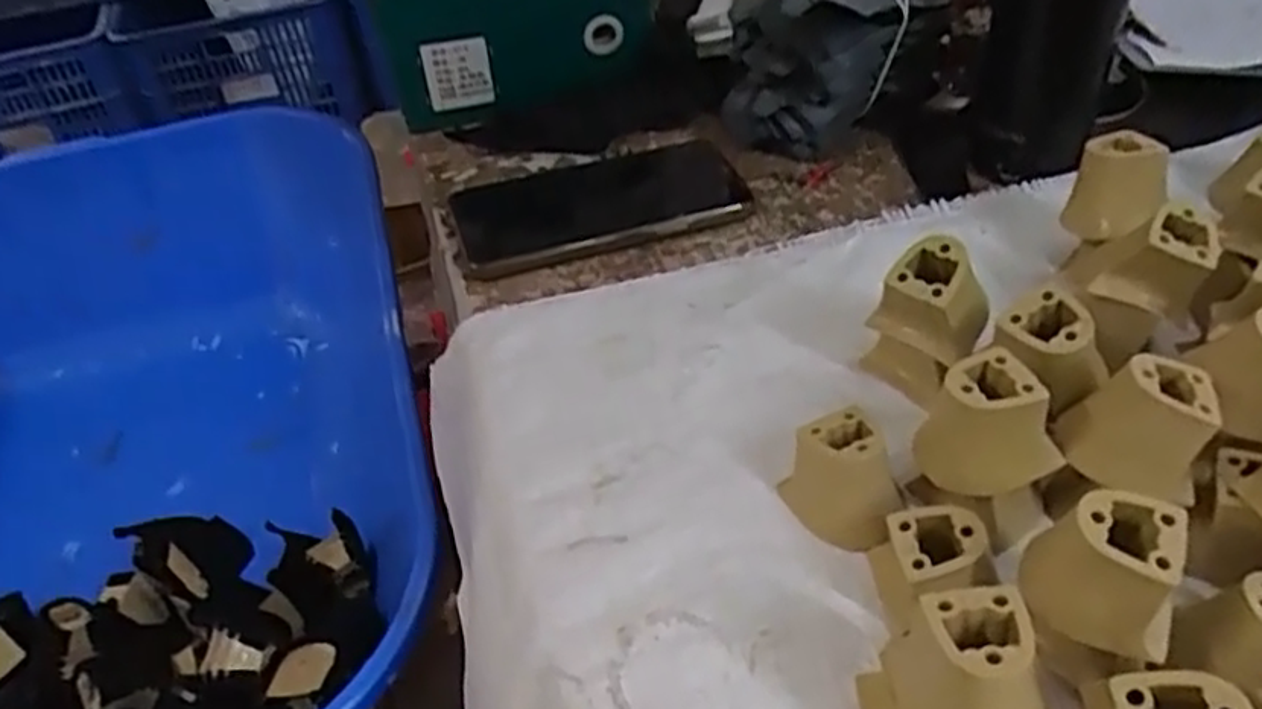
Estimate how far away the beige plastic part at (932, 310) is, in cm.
40.4
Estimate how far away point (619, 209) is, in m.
0.541
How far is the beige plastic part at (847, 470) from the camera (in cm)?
37.1
